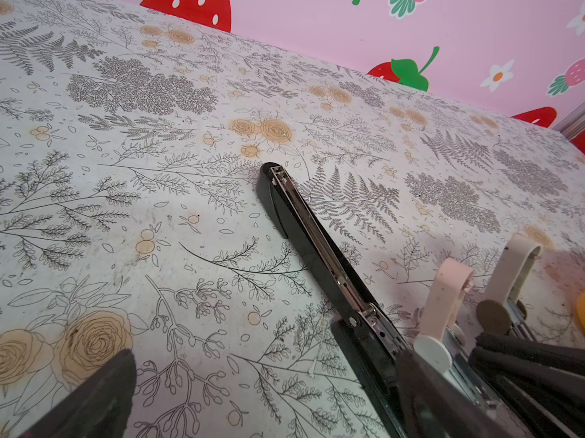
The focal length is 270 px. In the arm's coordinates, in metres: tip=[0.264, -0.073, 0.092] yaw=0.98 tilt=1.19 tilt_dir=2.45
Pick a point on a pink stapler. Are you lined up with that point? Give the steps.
Pink stapler: at (447, 287)
Spot straight below the gripper: (228, 402)
Offset right in the image ~ 0.130 m
Offset up in the image ~ 0.054 m
Image right, in the arm's axes = (cos(yaw), sin(yaw)) = (cos(0.98), sin(0.98)) = (0.557, 0.830)
Image up, in the arm's axes = (-sin(yaw), cos(yaw)) = (-0.830, 0.557)
Move = offset right * image right + offset up * image up = 0.130 * (0.557, 0.830) + 0.054 * (-0.830, 0.557) = (0.028, 0.138) m
Target = tip + move = (0.264, -0.073) + (0.028, 0.138) = (0.292, 0.065) m
Length of the move = sqrt(0.028**2 + 0.138**2) = 0.141 m
Lined up (within 0.02 m)? 0.141 >= 0.02, so no
